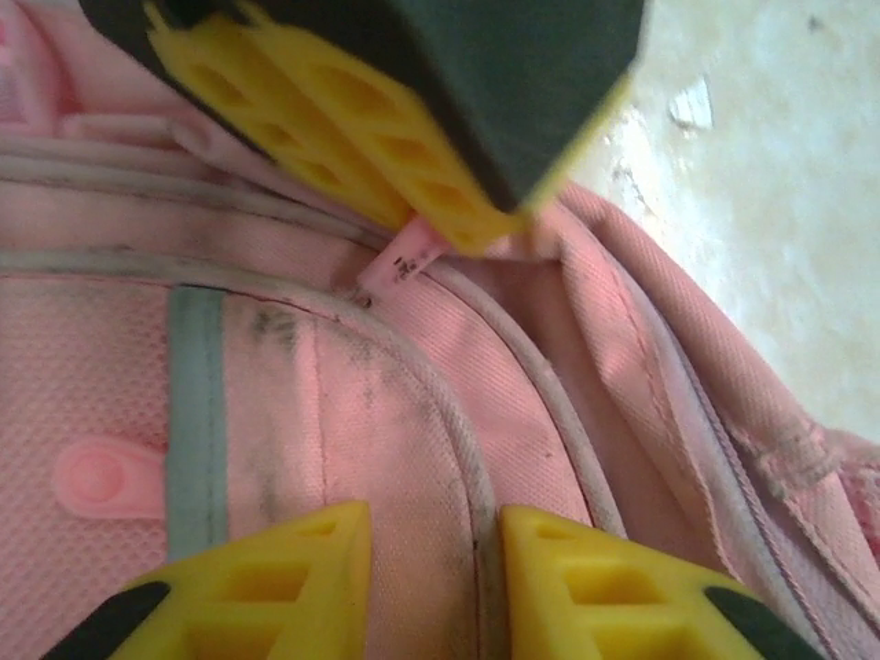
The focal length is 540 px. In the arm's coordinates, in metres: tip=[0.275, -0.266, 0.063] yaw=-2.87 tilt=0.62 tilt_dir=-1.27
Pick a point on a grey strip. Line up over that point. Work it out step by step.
Grey strip: pixel (197, 414)
Going straight down, the gripper lands at: (435, 532)
Error right in the picture ≈ -0.039 m
Error up in the picture ≈ 0.020 m
Picture right, in the arm's axes = (cos(yaw), sin(yaw)) = (cos(-2.87), sin(-2.87)) = (-0.963, -0.268)
Picture up, in the arm's axes = (-sin(yaw), cos(yaw)) = (0.268, -0.963)
Move = error right * picture right + error up * picture up = -0.039 * (-0.963, -0.268) + 0.020 * (0.268, -0.963) = (0.043, -0.009) m
Goal = tip + move = (0.275, -0.266) + (0.043, -0.009) = (0.318, -0.275) m
Length of the move = sqrt(0.043^2 + (-0.009)^2) = 0.044 m
Lined up already (within 0.02 m)? 0.044 >= 0.02, so no
